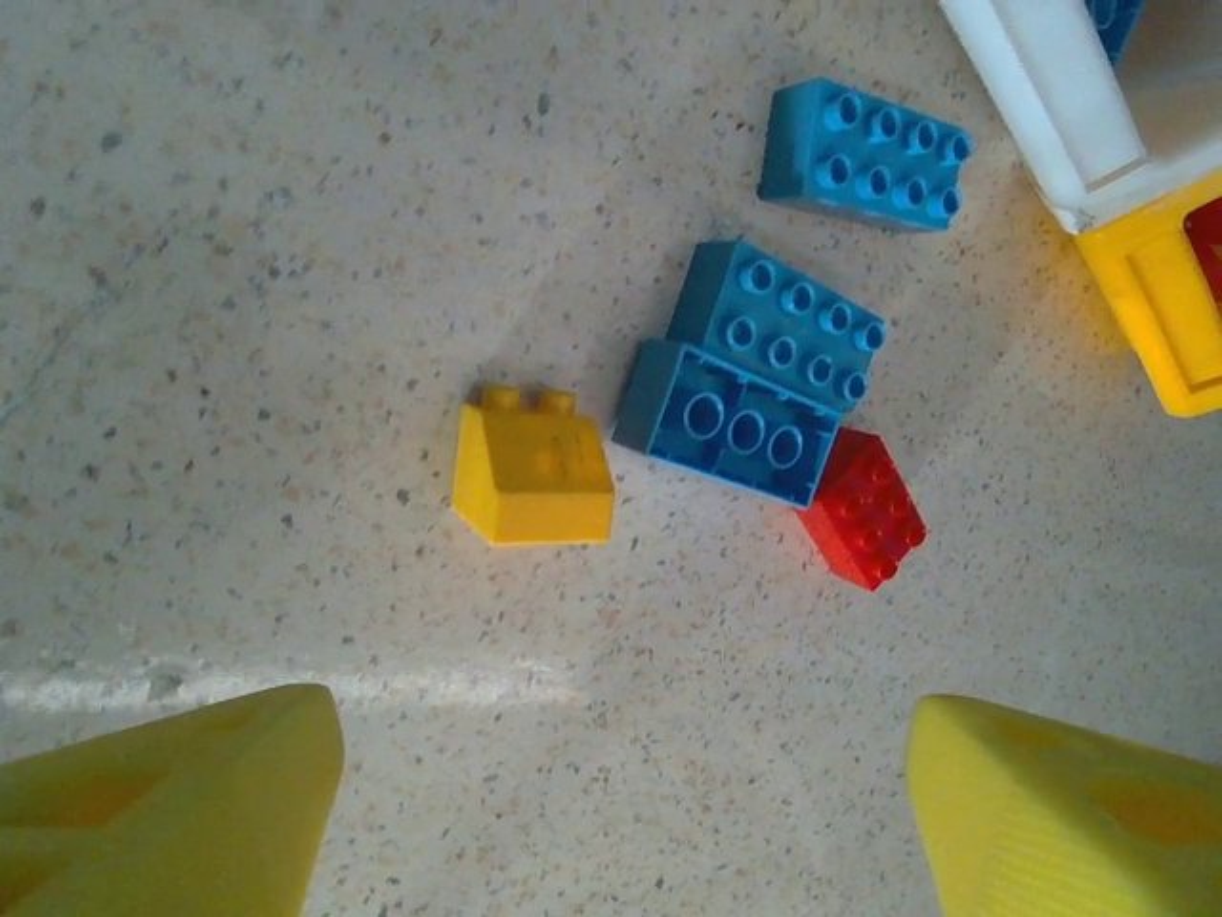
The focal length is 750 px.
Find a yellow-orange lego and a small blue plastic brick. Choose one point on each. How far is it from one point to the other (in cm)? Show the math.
Yellow-orange lego: at (531, 476), depth ≈ 17.5 cm
Small blue plastic brick: at (854, 153), depth ≈ 21.2 cm
Difference across the image ≈ 12.8 cm
Depth difference = 21.2 - 17.5 = 3.7 cm
Distance = √(difference across the image² + depth difference²) = √(12.8² + 3.7²) = 13.3 cm
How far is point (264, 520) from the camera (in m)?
0.176
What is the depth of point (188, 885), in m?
0.064
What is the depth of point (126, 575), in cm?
16.4
